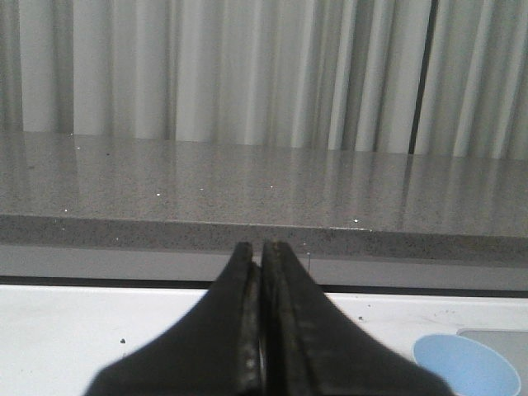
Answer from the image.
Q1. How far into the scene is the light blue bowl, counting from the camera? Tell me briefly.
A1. Roughly 13.4 inches.

